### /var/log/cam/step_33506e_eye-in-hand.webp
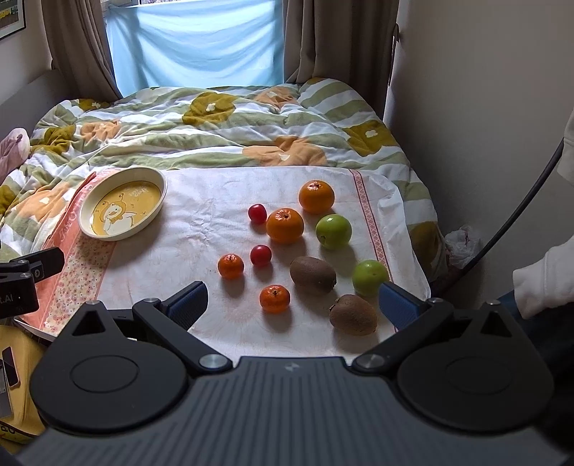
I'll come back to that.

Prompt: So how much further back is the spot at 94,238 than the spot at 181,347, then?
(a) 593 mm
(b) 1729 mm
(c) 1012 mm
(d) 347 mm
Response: (d)

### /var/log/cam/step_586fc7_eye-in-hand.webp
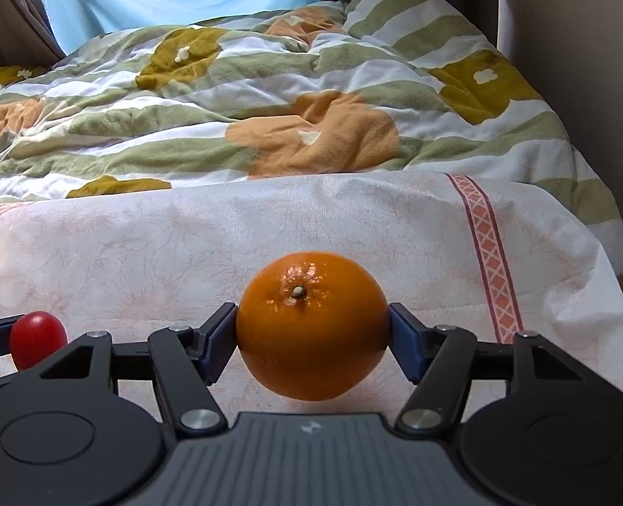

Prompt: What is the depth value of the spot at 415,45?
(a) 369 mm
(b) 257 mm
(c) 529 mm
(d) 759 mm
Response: (d)

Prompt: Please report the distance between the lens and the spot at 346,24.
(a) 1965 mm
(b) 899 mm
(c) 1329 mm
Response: (b)

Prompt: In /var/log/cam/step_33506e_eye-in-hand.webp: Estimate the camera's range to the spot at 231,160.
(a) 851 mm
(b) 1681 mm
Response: (a)

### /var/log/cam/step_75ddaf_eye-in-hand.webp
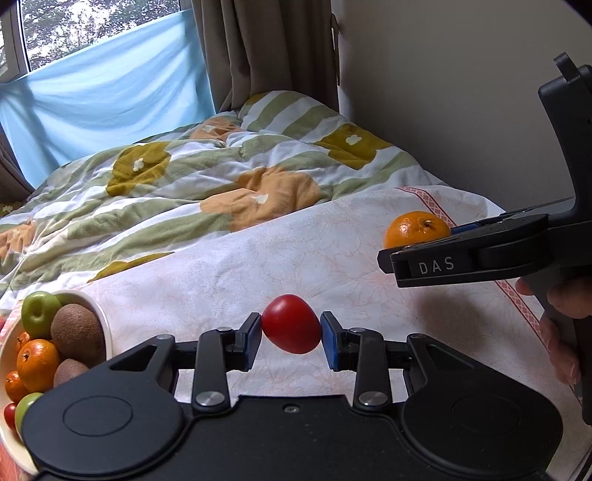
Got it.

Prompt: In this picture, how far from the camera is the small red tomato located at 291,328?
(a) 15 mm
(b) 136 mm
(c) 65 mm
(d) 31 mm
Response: (b)

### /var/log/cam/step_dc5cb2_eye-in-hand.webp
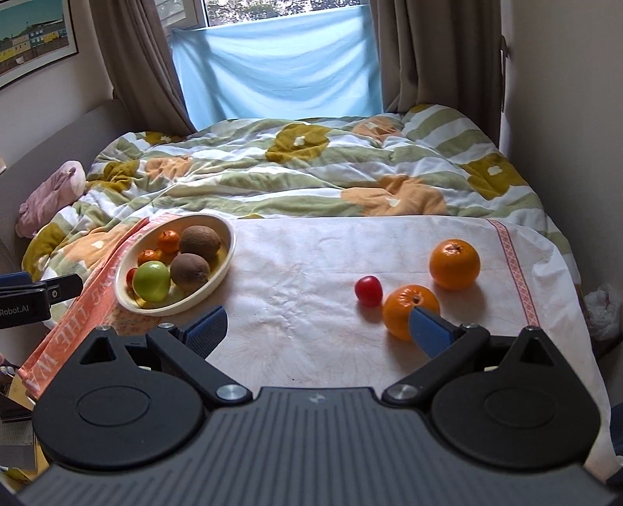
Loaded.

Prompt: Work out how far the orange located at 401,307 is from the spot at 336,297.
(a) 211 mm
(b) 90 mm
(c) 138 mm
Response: (b)

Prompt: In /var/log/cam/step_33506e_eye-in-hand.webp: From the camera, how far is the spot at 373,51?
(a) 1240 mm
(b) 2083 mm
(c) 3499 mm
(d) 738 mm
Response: (a)

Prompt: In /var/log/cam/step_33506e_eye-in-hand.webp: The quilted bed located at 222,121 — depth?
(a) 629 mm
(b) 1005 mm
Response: (b)

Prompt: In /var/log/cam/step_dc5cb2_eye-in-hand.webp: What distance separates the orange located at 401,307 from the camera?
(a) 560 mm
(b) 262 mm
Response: (b)

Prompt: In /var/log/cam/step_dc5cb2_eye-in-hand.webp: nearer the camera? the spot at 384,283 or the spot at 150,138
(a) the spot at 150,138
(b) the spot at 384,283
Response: (b)

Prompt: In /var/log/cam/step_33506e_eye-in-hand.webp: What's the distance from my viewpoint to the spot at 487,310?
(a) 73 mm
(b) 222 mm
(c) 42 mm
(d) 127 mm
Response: (a)

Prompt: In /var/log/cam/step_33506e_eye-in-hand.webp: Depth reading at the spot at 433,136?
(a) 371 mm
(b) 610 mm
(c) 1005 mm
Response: (c)

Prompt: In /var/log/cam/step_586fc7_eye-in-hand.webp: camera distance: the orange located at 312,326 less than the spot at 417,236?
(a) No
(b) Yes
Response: (b)

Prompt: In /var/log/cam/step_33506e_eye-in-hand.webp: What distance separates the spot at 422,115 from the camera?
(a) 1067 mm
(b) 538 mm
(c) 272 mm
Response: (a)

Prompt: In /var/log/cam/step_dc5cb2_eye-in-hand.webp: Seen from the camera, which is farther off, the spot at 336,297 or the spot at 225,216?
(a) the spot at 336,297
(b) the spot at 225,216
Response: (b)

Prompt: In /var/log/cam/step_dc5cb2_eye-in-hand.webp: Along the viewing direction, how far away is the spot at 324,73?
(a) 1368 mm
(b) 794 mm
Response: (a)

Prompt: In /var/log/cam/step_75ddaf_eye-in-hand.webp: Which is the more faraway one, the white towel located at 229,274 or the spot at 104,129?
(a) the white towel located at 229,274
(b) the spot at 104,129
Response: (b)

